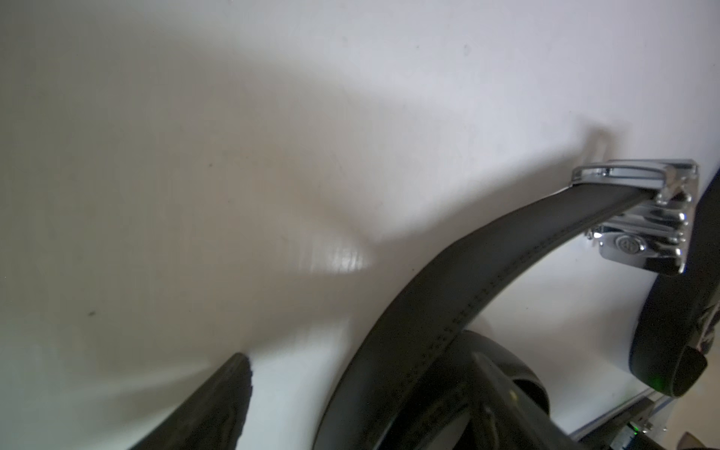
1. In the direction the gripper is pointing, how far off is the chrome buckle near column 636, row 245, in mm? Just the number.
64
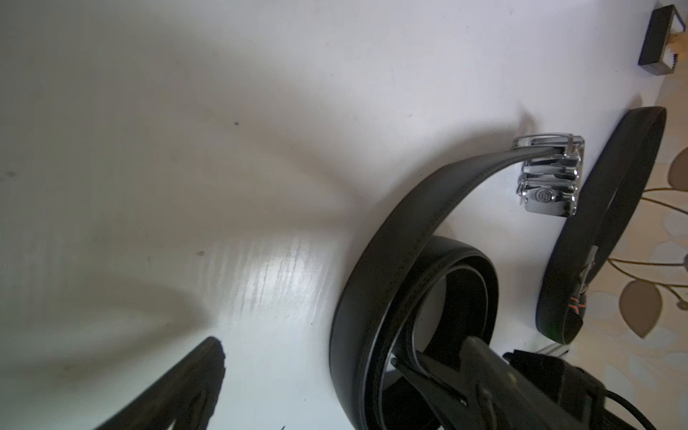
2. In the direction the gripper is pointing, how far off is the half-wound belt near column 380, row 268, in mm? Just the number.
43
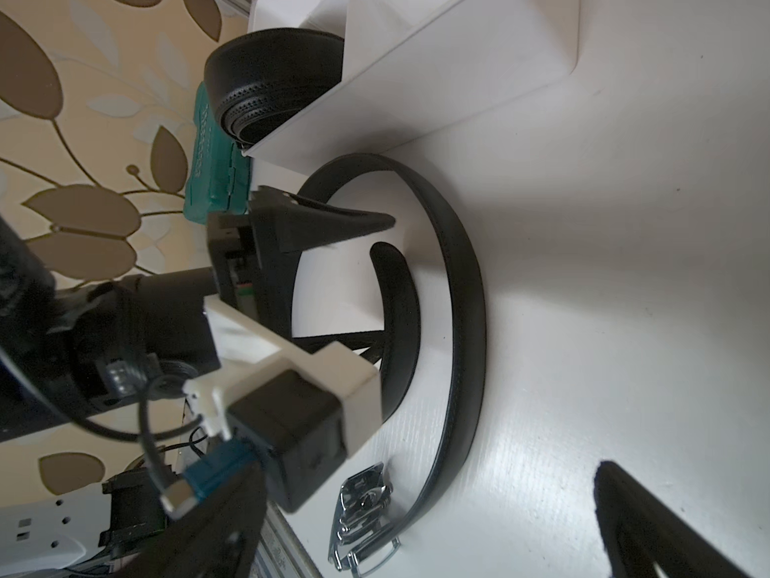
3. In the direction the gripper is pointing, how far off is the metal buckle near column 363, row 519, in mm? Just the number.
95
